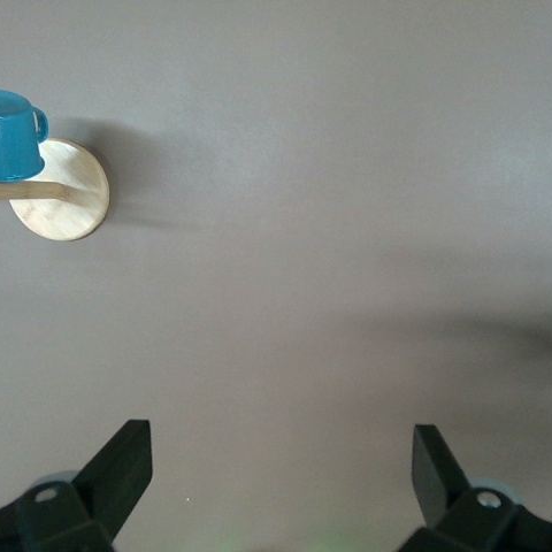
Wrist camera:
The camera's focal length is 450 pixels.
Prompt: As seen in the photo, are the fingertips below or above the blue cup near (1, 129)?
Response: below

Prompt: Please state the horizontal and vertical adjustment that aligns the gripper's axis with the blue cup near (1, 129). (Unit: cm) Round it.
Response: left by 29 cm, then up by 19 cm

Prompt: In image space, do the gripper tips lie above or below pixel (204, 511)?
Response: above

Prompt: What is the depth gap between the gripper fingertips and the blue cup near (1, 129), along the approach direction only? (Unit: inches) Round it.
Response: 11 in

